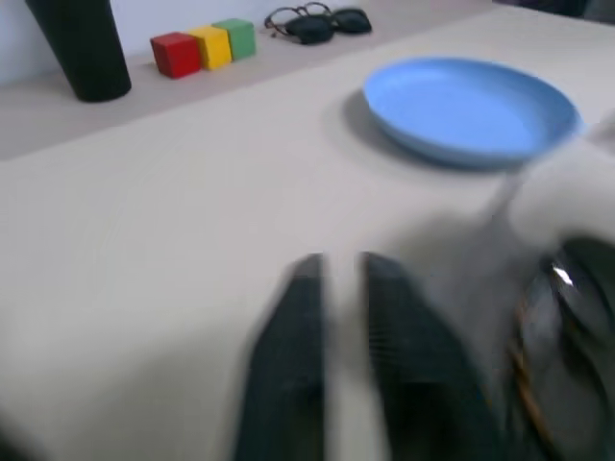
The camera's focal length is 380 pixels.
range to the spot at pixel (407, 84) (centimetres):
40.6
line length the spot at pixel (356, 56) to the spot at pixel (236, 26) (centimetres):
15.9
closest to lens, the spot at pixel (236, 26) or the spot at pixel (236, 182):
spot at pixel (236, 182)
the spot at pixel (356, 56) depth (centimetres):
49.6
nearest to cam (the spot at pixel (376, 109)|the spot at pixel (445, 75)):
spot at pixel (376, 109)
